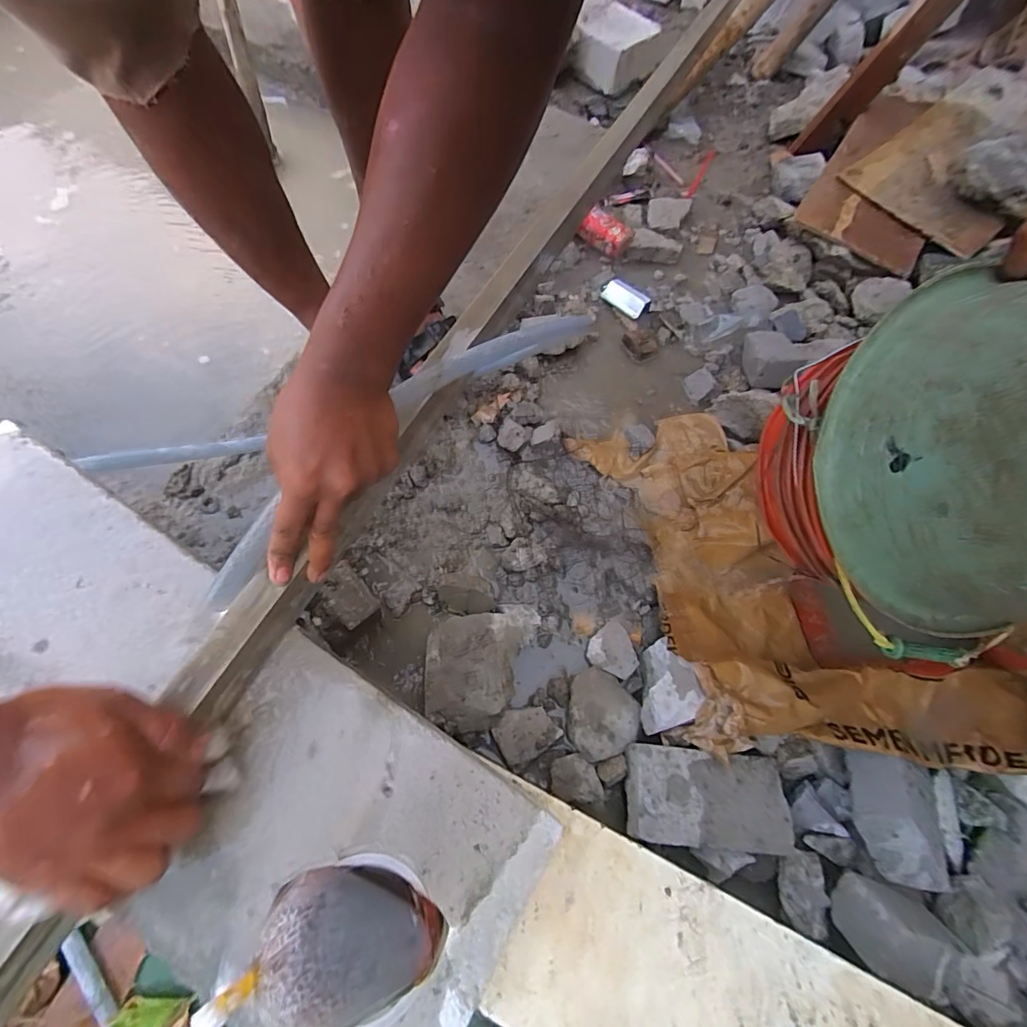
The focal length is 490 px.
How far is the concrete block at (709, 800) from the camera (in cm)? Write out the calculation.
Endpoints: (625, 793), (791, 813)
Real size ≈ 19.4 cm
Size in pixels = √((791 − 625)² + (813 − 793)²) = 167 px
Depth = focal length × real size / size in pixels = 490 × 19.4 / 167 = 56.9 cm
